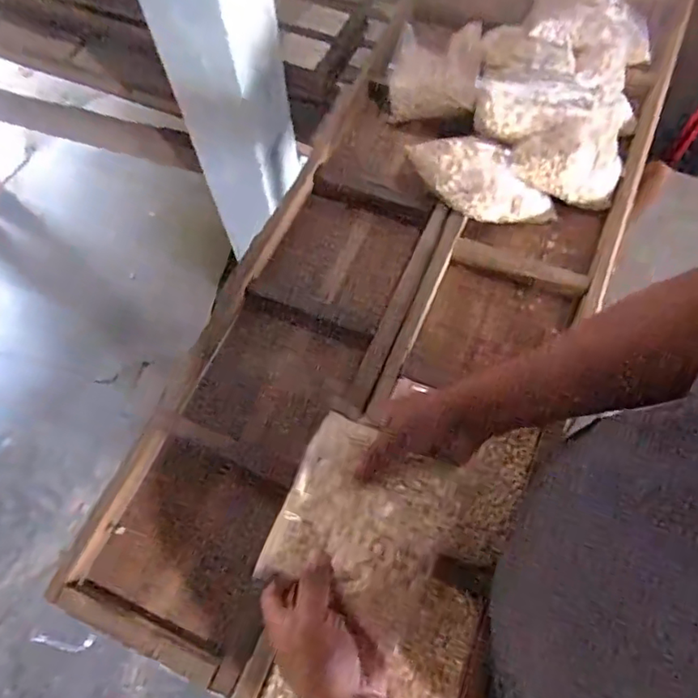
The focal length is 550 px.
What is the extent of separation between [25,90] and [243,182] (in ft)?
3.085

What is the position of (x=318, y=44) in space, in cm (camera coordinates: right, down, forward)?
(-5.8, -57.8, 104.8)

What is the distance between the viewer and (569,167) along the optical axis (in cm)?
72.5

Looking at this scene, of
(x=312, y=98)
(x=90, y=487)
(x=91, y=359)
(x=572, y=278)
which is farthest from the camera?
(x=91, y=359)

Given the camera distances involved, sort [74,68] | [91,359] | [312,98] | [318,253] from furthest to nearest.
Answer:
[91,359] → [74,68] → [312,98] → [318,253]

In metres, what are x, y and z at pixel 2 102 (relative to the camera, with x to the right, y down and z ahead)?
(-0.811, -0.578, 1.292)

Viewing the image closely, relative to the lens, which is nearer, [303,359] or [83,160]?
[303,359]

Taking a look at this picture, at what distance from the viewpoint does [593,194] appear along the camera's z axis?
2.442ft

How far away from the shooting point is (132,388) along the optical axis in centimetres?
163.2

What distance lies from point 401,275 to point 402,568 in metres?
0.402

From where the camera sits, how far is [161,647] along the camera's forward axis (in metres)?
0.552

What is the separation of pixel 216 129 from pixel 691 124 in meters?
1.138

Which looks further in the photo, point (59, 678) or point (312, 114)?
point (59, 678)

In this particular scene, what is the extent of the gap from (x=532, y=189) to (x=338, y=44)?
57.2 centimetres

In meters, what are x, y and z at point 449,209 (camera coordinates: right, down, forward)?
(0.136, -0.189, 0.745)

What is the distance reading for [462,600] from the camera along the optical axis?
1.837 ft

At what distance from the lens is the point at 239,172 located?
106.0 cm

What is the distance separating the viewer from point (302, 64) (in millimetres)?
1036

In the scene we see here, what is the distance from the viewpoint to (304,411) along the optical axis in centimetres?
69.7

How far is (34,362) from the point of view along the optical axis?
1663 mm

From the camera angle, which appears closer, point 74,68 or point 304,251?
point 304,251

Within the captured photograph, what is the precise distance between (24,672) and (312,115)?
4.783 ft

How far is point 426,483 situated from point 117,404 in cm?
132.6
